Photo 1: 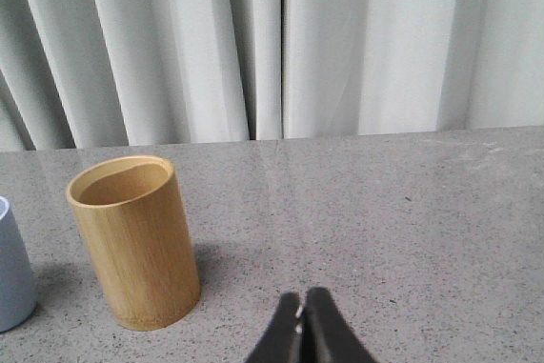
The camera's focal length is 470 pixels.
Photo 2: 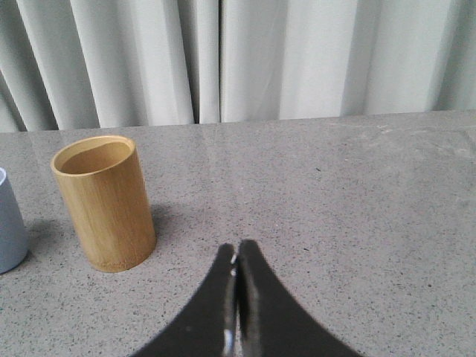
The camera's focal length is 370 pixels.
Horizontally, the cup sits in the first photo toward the left.
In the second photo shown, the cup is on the left.
